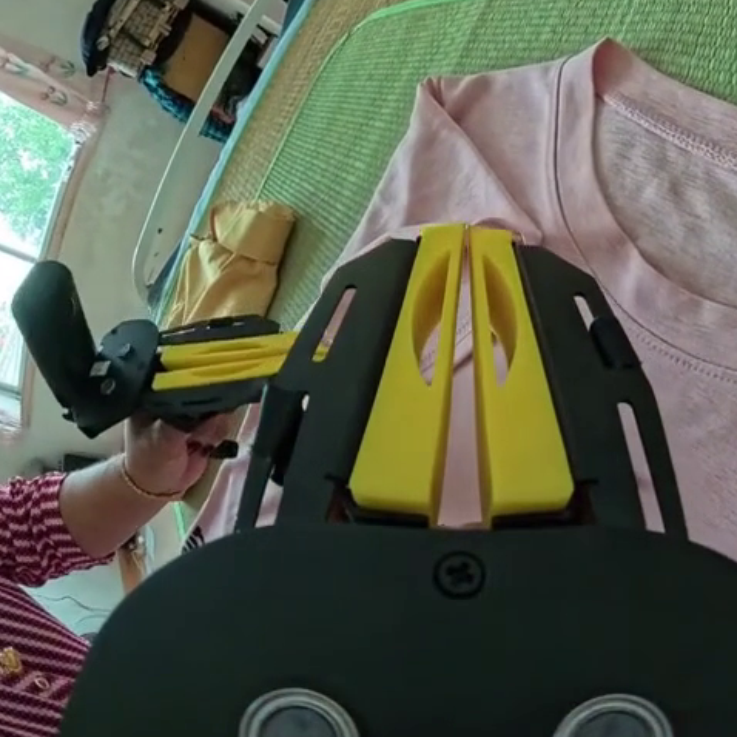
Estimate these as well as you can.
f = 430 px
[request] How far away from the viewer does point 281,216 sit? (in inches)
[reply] Looks like 21.7 inches.
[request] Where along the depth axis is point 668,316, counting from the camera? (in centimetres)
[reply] I'd estimate 18.7 centimetres.
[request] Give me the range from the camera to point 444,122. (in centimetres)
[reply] It's roughly 32.6 centimetres from the lens.
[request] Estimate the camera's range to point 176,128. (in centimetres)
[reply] It's 296.7 centimetres away.
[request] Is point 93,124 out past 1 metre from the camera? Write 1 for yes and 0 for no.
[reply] 1
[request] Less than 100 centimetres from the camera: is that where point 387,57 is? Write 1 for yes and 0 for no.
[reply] 1
